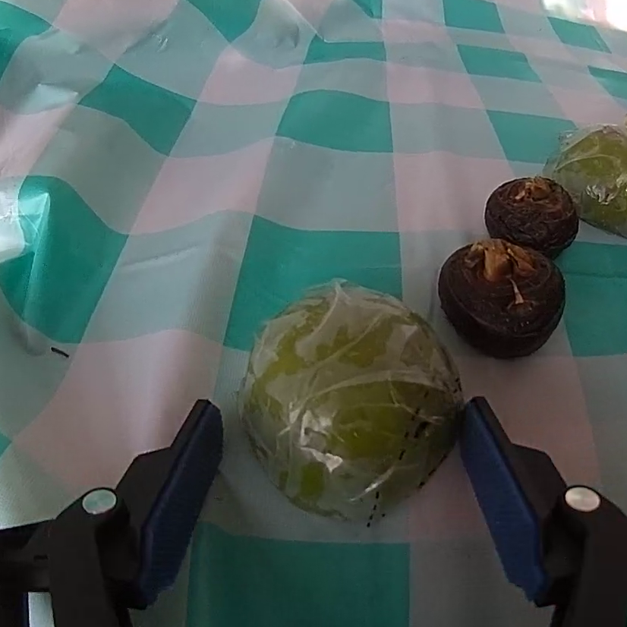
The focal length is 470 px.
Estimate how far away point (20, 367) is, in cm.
12.2
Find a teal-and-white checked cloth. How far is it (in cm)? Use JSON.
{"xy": [194, 93], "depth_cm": 24.7}
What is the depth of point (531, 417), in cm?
12.5
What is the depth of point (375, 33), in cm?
33.3
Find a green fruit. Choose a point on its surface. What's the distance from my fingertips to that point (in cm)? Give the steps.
Where the fingertips would meet: at (341, 415), depth ≈ 13.1 cm
Green fruit: at (351, 395), depth ≈ 9.8 cm
Forward = object depth − fingertip depth = 9.8 − 13.1 = -3.3 cm
Right of the fingertips ≈ 0.2 cm
Down from the fingertips ≈ -1.3 cm
Straight-line distance = √(forward² + right² + down²) = √((-3.3)² + 0.2² + (-1.3)²) = 3.6 cm
